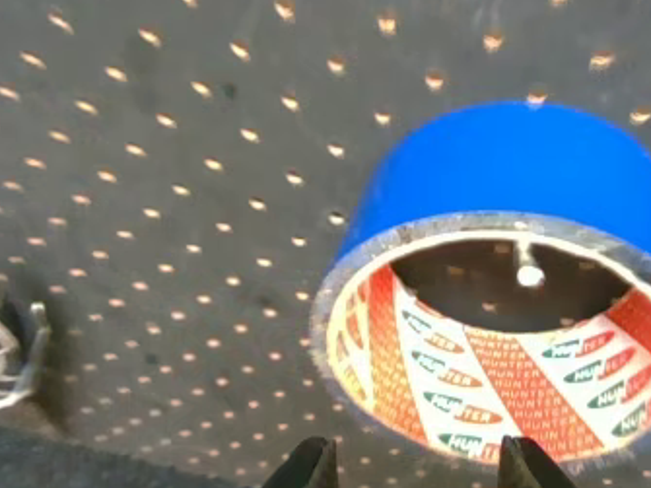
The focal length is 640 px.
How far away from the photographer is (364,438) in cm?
27.1

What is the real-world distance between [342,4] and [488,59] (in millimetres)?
37

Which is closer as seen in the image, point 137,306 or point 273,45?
point 273,45

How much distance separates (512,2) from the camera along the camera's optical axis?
0.139 m

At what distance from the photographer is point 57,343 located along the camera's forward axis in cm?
29.0

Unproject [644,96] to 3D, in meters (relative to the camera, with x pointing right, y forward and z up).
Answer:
(0.075, 0.141, 0.035)

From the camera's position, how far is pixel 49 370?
0.307 metres

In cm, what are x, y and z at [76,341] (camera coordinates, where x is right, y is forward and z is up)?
(-10.3, 28.4, -4.1)

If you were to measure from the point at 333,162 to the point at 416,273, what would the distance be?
0.043 metres

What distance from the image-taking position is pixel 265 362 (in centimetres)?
25.5

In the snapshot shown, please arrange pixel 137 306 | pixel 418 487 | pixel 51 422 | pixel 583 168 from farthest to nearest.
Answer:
pixel 51 422, pixel 418 487, pixel 137 306, pixel 583 168

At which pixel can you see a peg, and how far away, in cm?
[527, 275], 17.9 cm

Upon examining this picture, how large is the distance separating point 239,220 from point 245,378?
0.085m

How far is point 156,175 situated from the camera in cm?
20.7

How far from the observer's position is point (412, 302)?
0.198 metres

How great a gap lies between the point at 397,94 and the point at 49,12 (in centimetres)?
9.5

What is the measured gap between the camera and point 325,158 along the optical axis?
0.182m

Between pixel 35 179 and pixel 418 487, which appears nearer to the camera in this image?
pixel 35 179
